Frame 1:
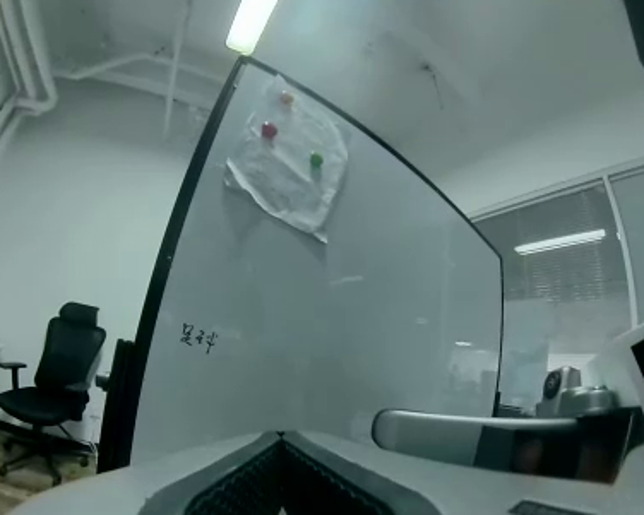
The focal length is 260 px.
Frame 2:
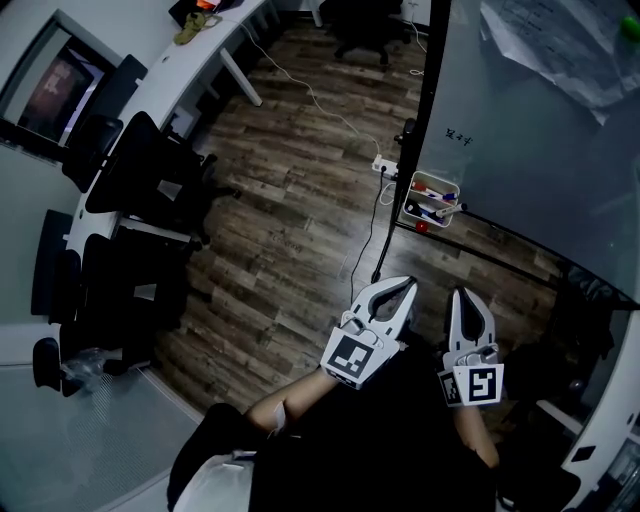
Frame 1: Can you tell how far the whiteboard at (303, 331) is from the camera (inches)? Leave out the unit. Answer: 15.6
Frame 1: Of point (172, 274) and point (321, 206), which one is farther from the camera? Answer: point (321, 206)
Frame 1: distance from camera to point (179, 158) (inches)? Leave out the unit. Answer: 87.4
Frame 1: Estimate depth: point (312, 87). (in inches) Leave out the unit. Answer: 95.7
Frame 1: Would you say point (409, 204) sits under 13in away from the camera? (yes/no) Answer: no
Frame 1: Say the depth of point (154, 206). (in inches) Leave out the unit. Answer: 78.6
